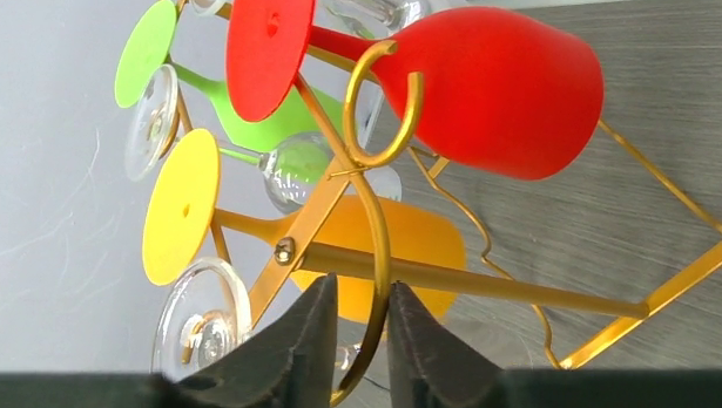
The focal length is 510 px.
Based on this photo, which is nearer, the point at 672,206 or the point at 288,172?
the point at 288,172

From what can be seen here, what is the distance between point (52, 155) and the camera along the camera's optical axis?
1.727 feet

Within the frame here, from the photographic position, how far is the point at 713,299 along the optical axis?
0.352m

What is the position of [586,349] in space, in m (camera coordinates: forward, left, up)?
(0.405, -0.185, -0.120)

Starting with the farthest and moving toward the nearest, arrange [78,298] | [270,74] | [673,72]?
[78,298] → [673,72] → [270,74]

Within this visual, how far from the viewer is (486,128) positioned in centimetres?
23.5

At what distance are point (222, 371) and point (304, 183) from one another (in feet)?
0.863

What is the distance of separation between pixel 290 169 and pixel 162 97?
0.290ft

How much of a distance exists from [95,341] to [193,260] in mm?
473

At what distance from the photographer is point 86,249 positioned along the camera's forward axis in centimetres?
56.6

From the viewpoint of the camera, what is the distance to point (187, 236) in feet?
0.740

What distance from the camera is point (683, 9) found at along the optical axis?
16.53 inches

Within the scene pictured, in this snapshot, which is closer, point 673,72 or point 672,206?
point 672,206

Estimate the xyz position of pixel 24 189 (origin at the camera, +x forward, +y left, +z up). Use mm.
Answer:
(518, 343, 15)

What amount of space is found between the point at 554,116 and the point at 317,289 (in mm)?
166

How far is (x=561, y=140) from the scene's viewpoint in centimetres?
25.1

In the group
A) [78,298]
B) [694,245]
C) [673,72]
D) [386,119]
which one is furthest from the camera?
[386,119]

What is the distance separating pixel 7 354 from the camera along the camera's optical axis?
1.774 ft

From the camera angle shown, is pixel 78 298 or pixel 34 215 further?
pixel 78 298

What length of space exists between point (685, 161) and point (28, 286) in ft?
2.089

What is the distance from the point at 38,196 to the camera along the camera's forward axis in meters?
0.527

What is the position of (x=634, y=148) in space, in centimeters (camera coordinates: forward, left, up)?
(39.9, -21.6, 4.4)

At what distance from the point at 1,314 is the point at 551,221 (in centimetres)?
56.7
